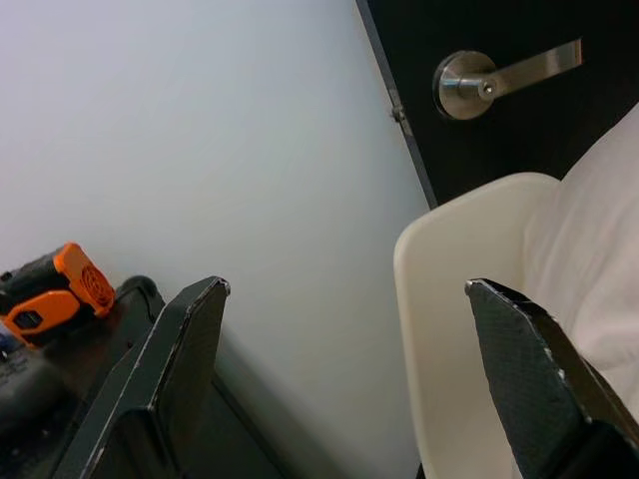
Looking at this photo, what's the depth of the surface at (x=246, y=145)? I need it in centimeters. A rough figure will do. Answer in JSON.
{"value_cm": 52}
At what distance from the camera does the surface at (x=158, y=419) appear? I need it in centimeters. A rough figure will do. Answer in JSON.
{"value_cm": 7}
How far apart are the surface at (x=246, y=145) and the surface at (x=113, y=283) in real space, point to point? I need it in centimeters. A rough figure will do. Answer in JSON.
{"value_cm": 26}
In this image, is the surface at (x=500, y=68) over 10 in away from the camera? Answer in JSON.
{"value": true}
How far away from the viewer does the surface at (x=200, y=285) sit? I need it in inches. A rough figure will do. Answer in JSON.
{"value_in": 4}
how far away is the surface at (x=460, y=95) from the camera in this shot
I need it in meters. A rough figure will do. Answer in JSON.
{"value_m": 0.43}
